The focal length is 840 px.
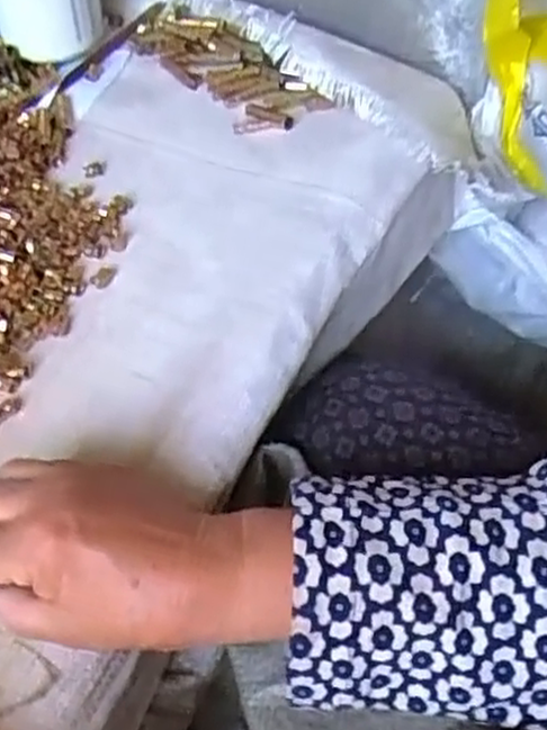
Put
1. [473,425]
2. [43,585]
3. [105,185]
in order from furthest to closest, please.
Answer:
[105,185], [473,425], [43,585]

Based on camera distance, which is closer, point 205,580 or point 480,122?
point 205,580

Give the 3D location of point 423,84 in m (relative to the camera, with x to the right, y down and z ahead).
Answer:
(0.095, -0.179, 0.531)

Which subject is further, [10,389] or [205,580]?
[10,389]

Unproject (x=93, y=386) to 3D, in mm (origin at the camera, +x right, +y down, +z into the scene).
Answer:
(-95, 11, 436)

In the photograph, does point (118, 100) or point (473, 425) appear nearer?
point (473, 425)

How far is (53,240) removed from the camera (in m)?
0.48

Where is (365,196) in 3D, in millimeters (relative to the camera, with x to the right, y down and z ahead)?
(54, -100, 490)

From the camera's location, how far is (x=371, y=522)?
1.135ft

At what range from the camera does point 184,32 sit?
569mm

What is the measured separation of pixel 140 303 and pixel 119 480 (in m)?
0.14

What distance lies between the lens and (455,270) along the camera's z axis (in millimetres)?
636

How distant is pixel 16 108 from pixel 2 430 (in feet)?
0.76

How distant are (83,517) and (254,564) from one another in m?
0.07

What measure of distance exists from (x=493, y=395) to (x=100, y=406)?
372 millimetres

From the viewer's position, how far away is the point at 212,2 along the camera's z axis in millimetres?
517

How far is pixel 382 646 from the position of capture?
0.34 meters

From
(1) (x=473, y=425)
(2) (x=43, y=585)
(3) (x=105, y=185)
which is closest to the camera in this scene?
(2) (x=43, y=585)

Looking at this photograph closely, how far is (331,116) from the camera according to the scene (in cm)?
51.8

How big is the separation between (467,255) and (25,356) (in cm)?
33.7

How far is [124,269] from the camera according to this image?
47.8 cm

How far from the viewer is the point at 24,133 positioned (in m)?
0.53

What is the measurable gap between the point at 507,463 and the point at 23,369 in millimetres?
254
